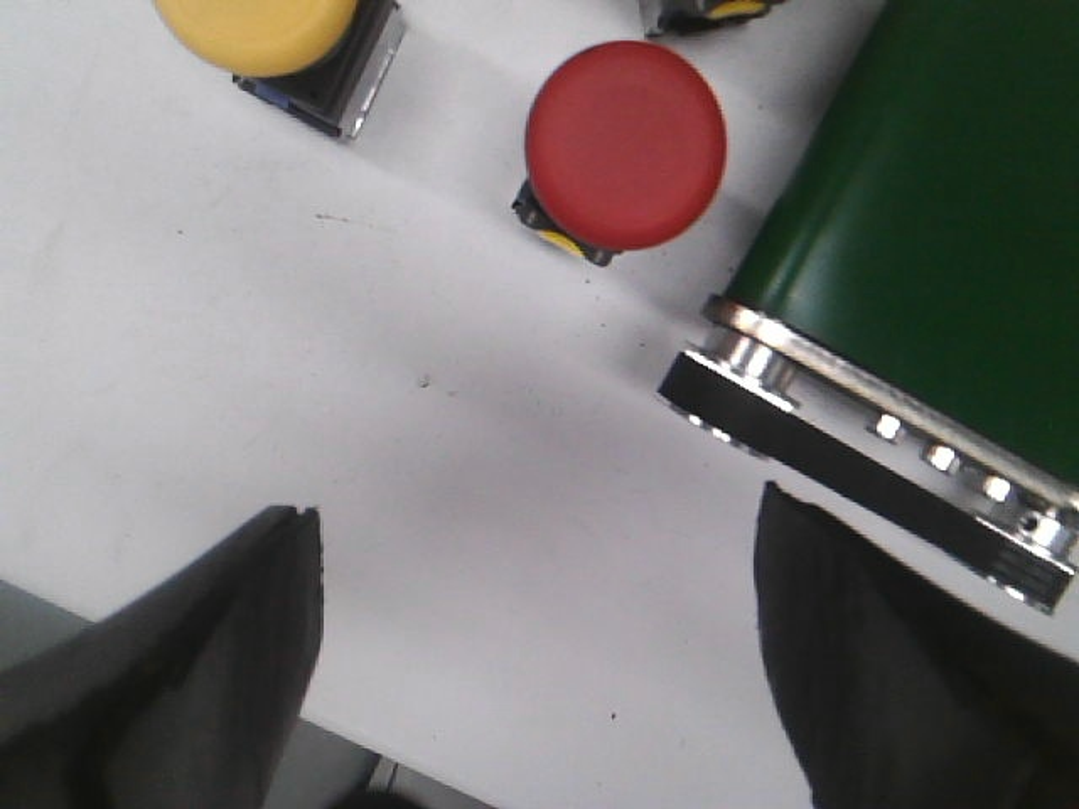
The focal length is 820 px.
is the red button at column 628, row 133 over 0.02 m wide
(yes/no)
yes

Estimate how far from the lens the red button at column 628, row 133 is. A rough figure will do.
Around 0.15 m.

